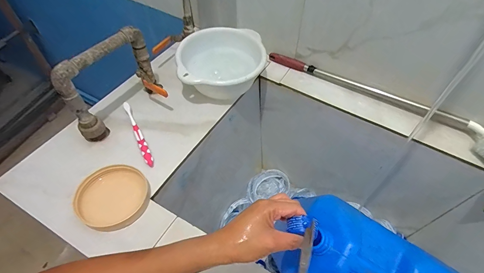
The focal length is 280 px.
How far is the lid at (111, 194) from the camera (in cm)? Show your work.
Edge pixels: (73, 198), (149, 198)
Real span parallel to the image plane: about 13.7 cm
Span in the image = 149 - 73 = 76 px
Depth = focal length * real span / span in the image = 280 * 13.7 / 76 = 50.5 cm
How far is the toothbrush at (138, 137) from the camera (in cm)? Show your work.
Edge pixels: (124, 102), (152, 167)
Real span parallel to the image plane: about 14.9 cm
Span in the image = sqrt((152 - 124)^2 + (167 - 102)^2) = 71 px
Depth = focal length * real span / span in the image = 280 * 14.9 / 71 = 58.8 cm
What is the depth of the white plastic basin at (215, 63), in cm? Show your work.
Edge pixels: (175, 61), (267, 61)
Real span parallel to the image plane: about 21.7 cm
Span in the image = 267 - 175 = 92 px
Depth = focal length * real span / span in the image = 280 * 21.7 / 92 = 66.0 cm
